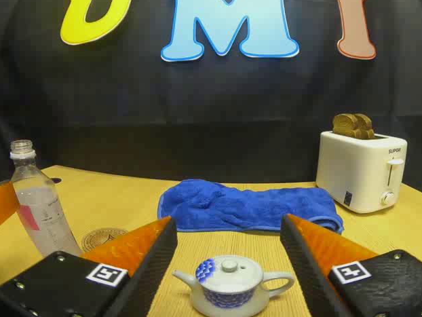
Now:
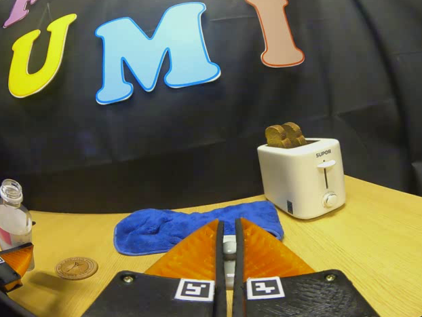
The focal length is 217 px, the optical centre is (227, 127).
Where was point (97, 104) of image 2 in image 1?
[160, 61]
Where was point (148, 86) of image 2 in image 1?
[221, 50]
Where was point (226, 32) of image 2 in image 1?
[306, 12]
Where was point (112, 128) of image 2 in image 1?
[172, 88]
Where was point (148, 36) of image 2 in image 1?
[227, 1]
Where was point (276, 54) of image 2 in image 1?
[352, 44]
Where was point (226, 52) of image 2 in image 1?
[303, 32]
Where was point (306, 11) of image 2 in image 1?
[380, 10]
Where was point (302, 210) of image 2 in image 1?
[360, 203]
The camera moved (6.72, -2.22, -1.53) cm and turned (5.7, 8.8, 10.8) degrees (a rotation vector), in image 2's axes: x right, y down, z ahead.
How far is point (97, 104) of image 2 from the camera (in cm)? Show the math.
Same point in image 1: (160, 61)
Lens distortion: too large to triangulate
Depth by eye ≈ 44.9 cm
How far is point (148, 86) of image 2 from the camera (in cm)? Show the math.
Same point in image 1: (221, 50)
Lens distortion: too large to triangulate
Depth by eye ≈ 46.7 cm
